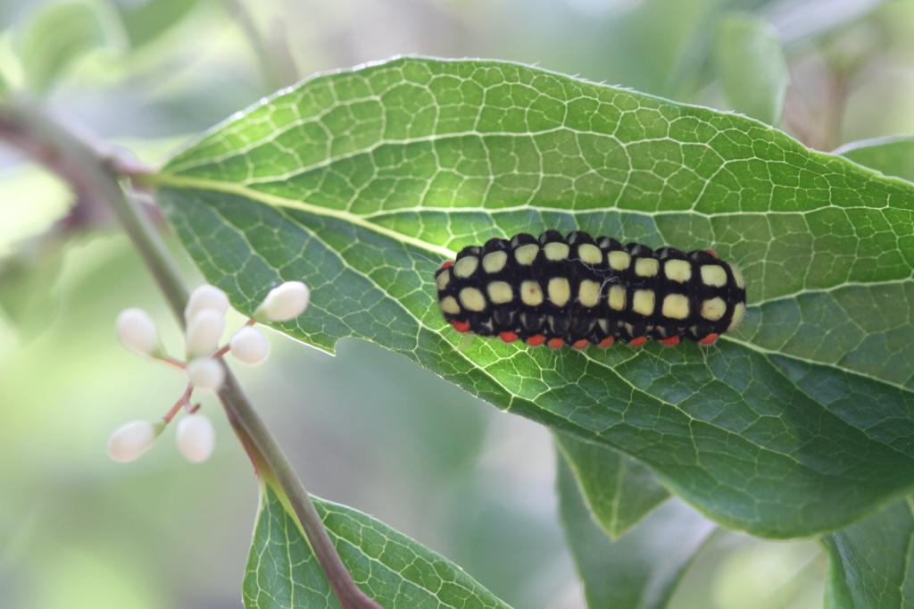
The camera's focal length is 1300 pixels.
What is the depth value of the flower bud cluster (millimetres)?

90

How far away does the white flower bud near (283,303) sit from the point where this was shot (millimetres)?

93

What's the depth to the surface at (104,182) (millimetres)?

113

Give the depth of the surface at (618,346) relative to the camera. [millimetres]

100

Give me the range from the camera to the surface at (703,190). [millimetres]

95

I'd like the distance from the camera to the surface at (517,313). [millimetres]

101

